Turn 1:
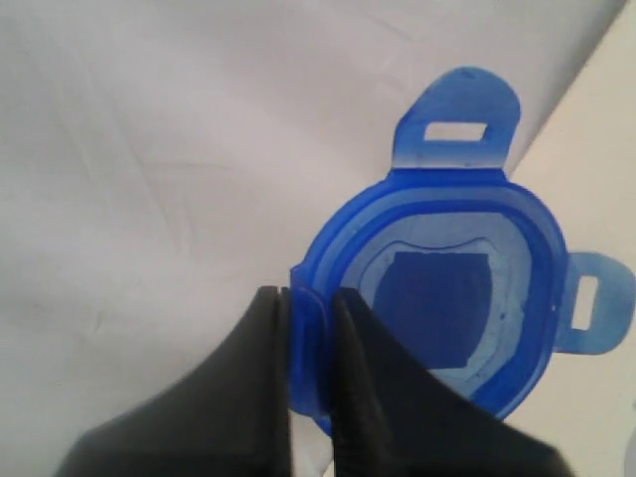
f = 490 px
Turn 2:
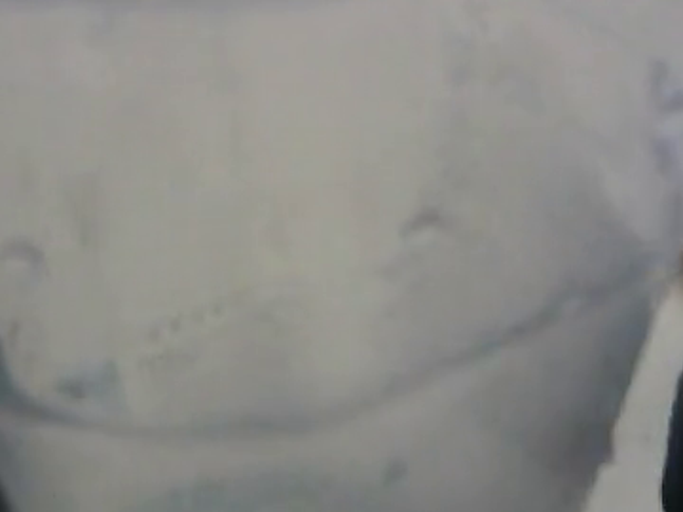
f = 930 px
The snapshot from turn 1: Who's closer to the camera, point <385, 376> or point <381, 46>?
Point <385, 376>
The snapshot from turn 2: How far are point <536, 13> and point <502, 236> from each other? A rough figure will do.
13 centimetres
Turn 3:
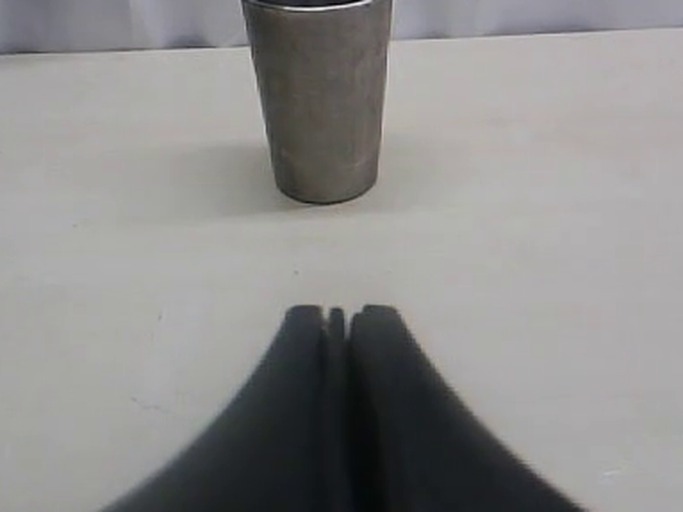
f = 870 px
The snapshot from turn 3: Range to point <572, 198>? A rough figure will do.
49 centimetres
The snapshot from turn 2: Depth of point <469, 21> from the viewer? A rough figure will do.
35 centimetres
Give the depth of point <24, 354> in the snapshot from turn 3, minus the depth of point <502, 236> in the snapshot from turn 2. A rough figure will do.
15 centimetres
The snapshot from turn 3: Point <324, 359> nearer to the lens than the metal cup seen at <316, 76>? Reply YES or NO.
YES
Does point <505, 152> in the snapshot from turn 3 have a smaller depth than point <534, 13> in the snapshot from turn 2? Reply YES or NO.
NO
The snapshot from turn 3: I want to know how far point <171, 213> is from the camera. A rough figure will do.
50 centimetres
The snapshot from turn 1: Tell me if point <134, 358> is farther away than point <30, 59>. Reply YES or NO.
YES
